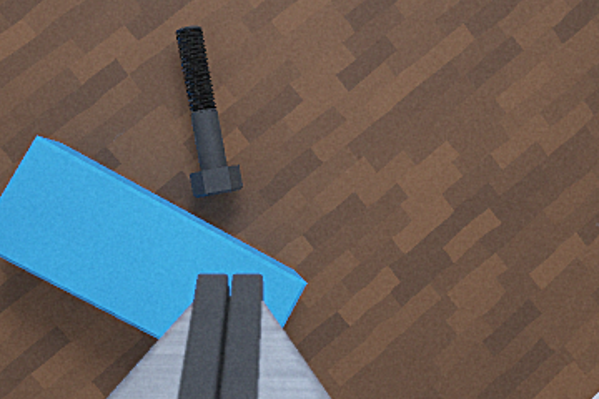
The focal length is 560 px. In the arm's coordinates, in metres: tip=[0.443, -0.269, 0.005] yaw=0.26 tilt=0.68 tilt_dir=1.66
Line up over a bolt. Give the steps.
Bolt: at (205, 120)
Spot straight below the gripper: (219, 241)
Offset right in the picture ≈ -0.006 m
Offset up in the picture ≈ 0.048 m
Picture right, in the arm's axes = (cos(yaw), sin(yaw)) = (cos(0.26), sin(0.26)) = (0.966, 0.257)
Picture up, in the arm's axes = (-sin(yaw), cos(yaw)) = (-0.257, 0.966)
Move = offset right × picture right + offset up × picture up = -0.006 × (0.966, 0.257) + 0.048 × (-0.257, 0.966) = (-0.018, 0.045) m
New position = tip + move = (0.443, -0.269) + (-0.018, 0.045) = (0.425, -0.224) m
Distance to move = √((-0.018)² + 0.045²) = 0.048 m
Lined up to begin with (within 0.02 m)? 0.048 ≥ 0.02, so no
